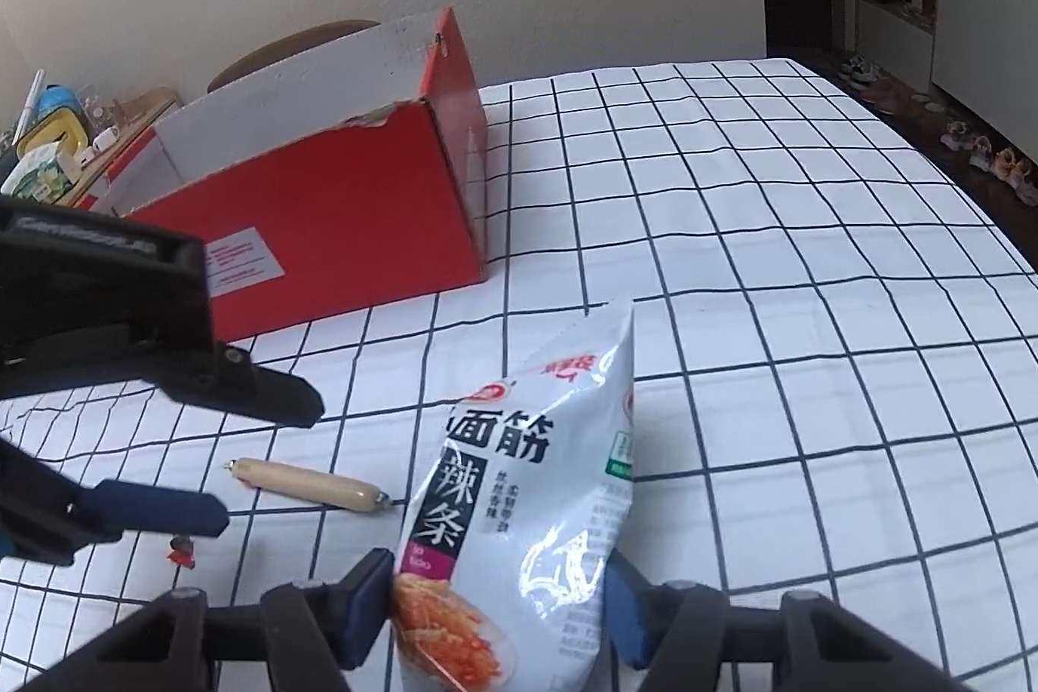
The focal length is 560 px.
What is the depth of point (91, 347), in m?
0.101
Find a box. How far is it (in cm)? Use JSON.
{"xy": [327, 178], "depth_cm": 22.3}
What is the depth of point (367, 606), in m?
0.110
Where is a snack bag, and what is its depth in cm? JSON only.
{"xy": [519, 509], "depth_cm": 13.5}
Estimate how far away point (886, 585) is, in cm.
15.1
